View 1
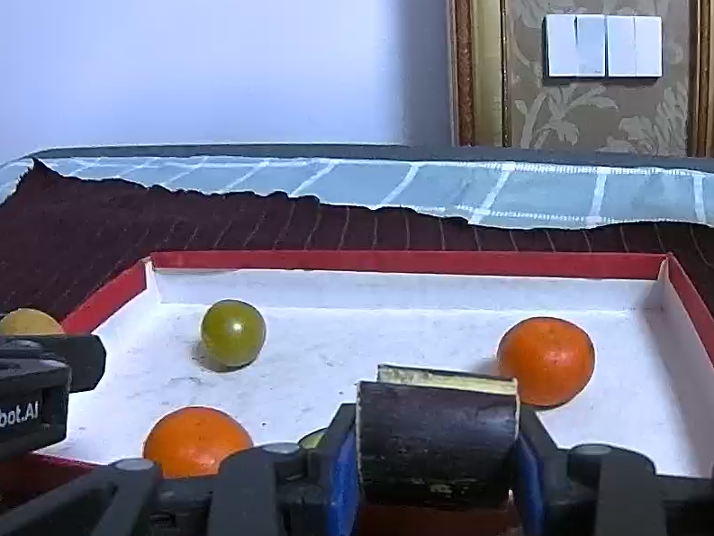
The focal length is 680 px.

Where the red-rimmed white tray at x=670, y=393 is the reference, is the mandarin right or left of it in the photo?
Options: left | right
left

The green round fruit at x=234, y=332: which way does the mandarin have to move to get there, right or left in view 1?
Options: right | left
left

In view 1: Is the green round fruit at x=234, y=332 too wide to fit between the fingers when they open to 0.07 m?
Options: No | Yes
No

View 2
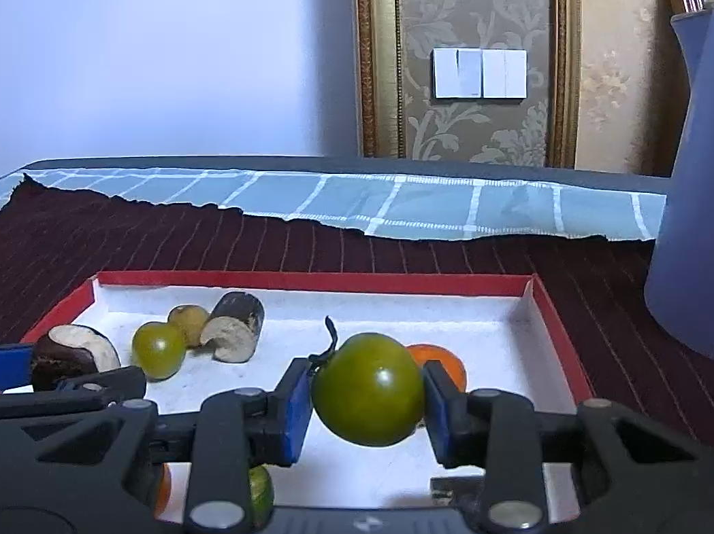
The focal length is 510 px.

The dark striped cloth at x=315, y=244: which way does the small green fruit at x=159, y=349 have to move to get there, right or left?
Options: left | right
right

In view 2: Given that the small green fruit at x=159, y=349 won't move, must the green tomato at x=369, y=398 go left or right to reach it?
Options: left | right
left

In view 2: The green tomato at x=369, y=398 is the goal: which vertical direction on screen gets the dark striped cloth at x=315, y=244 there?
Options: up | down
down

